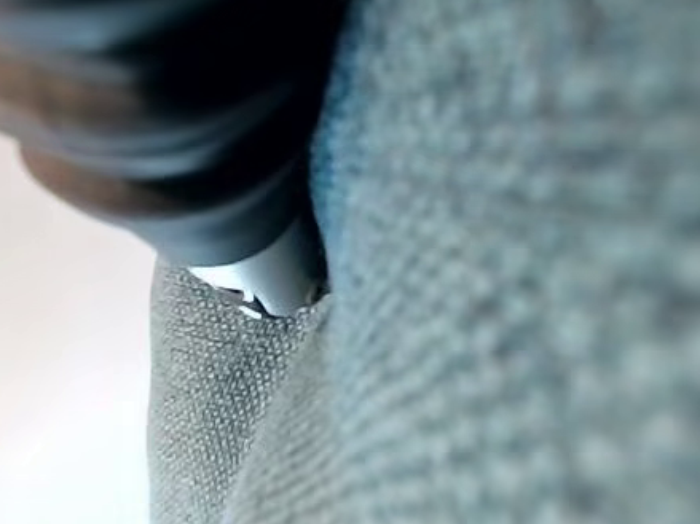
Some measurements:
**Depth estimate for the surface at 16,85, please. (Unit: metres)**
The estimated depth of the surface at 16,85 from the camera is 0.063 m.

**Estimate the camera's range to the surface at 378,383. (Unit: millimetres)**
The camera sees the surface at 378,383 at a depth of 69 mm.

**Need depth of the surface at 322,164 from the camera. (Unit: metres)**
The distance from the camera to the surface at 322,164 is 0.083 m.

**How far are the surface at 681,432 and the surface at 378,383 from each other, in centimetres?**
The Euclidean distance from the surface at 681,432 to the surface at 378,383 measures 3.6 cm.

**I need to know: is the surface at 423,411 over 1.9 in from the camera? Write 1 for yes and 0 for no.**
1

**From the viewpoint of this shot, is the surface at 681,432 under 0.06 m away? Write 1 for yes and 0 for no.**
1

